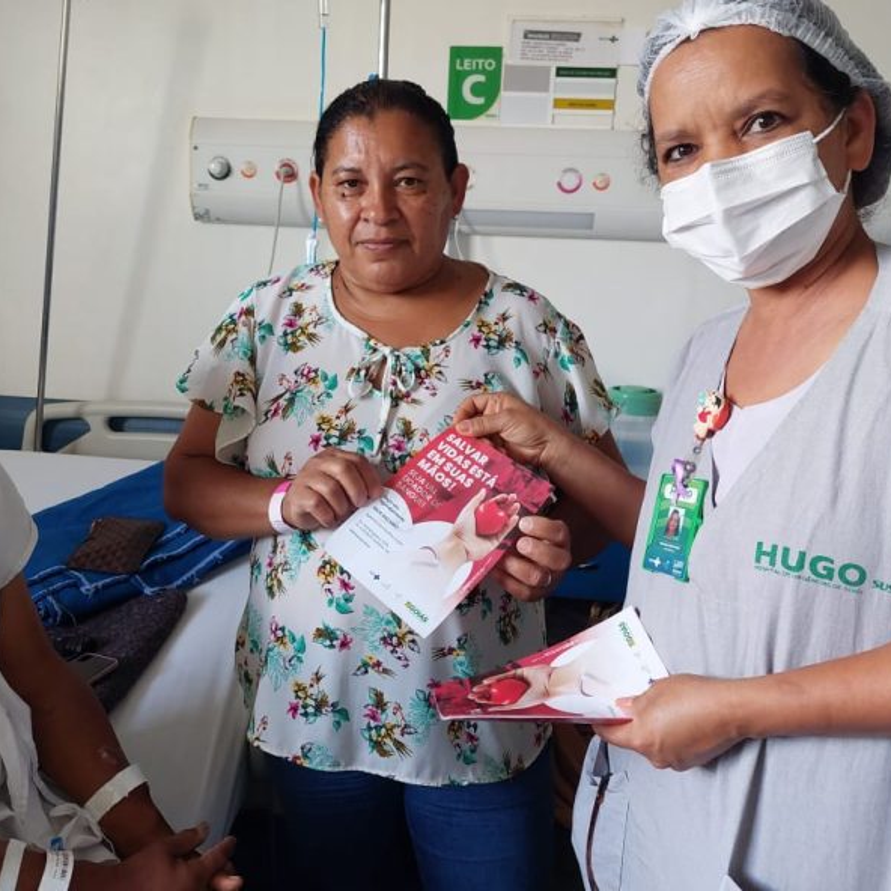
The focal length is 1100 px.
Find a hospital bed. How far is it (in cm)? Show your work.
Location: (194, 649)
Endpoints: (83, 405), (228, 827)
Span in the image = sqrt((228 - 83)^2 + (827 - 405)^2) = 446 px
Real span ≈ 53.9 cm
Distance = focal length * real span / span in the image = 1100 * 53.9 / 446 = 132.9 cm
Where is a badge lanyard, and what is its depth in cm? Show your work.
Location: (684, 494)
Endpoints: (659, 571), (721, 380)
Span in the image = sqrt((721 - 659)^2 + (571 - 380)^2) = 201 px
Real span ≈ 16.5 cm
Distance = focal length * real span / span in the image = 1100 * 16.5 / 201 = 90.3 cm
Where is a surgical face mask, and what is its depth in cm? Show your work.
Location: (756, 211)
Endpoints: (669, 243), (851, 175)
Span in the image = sqrt((851 - 669)^2 + (243 - 175)^2) = 194 px
Real span ≈ 15.0 cm
Distance = focal length * real span / span in the image = 1100 * 15.0 / 194 = 85.1 cm
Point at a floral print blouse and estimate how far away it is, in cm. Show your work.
Location: (300, 592)
Endpoints: (331, 262), (377, 772)
Span in the image = sqrt((377 - 331)^2 + (772 - 262)^2) = 512 px
Real span ≈ 50.3 cm
Distance = focal length * real span / span in the image = 1100 * 50.3 / 512 = 108.1 cm
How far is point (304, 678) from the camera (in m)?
1.066
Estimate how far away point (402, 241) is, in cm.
107.2
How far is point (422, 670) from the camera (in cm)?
104.8
